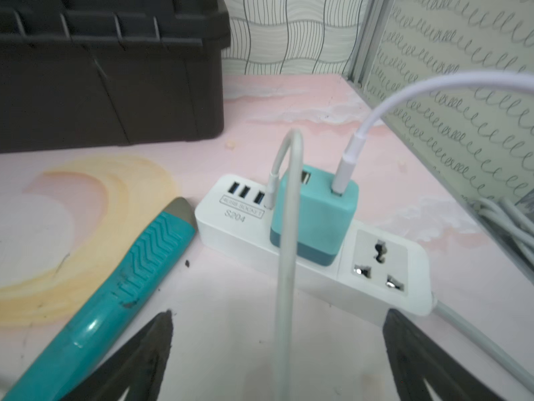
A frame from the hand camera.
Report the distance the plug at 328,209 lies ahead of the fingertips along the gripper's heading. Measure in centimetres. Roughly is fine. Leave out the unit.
3
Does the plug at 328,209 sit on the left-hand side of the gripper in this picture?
Nope.
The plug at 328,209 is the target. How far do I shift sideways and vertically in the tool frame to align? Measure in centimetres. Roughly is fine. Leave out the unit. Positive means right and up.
3, 3
